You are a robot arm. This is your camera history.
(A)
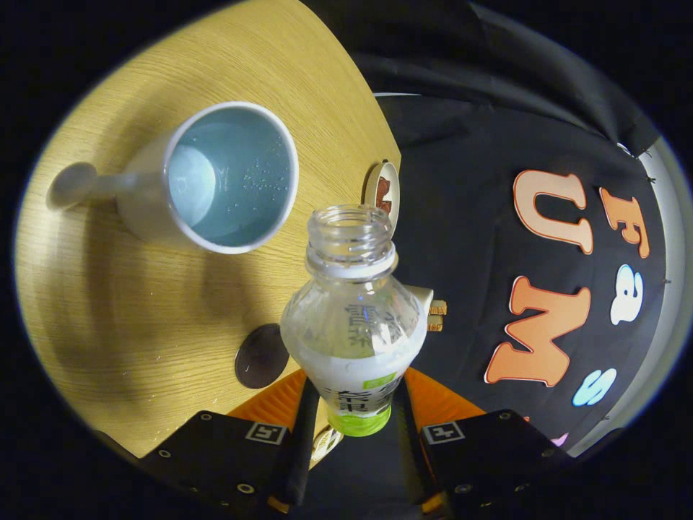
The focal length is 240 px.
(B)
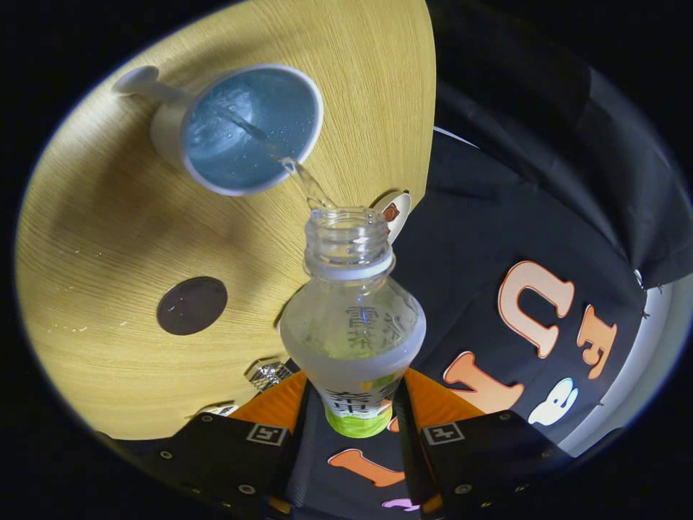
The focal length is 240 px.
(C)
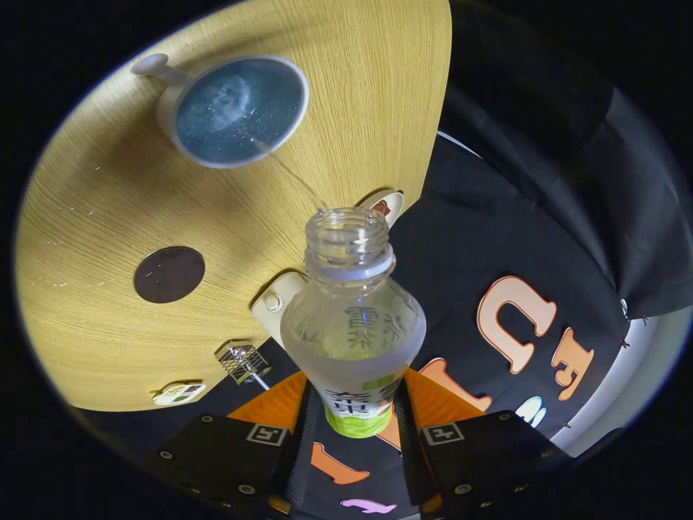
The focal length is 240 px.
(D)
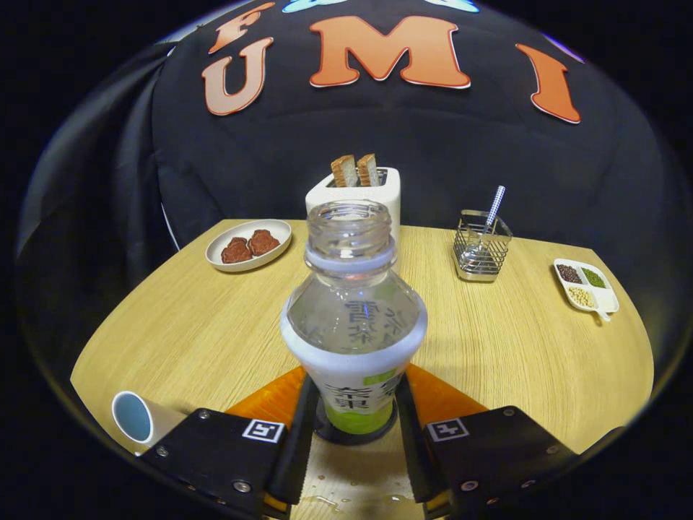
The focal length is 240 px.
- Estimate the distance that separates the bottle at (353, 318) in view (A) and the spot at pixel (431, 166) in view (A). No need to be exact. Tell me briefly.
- Looks like 31 in.
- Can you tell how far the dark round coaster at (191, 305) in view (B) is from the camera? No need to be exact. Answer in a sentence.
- The camera is 8 in from the dark round coaster at (191, 305) in view (B).
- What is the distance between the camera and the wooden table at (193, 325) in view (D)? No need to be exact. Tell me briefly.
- Depth: 12 in.
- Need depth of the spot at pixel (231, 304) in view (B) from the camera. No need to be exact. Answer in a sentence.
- That's 11 in.
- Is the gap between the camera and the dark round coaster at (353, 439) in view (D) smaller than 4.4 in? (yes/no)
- No
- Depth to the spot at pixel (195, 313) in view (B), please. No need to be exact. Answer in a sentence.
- I'd say 9 in.
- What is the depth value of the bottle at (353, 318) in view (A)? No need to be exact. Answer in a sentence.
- It's about 3 in away.
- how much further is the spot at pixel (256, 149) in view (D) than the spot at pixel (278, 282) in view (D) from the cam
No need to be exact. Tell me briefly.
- by 7 in
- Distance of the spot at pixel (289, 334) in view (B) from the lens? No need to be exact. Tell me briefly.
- Roughly 3 in from the viewpoint.
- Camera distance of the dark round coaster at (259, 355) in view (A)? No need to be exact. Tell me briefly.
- About 9 in from the camera.
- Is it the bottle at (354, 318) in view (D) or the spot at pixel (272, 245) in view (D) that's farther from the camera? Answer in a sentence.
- The spot at pixel (272, 245) in view (D), it's more distant.
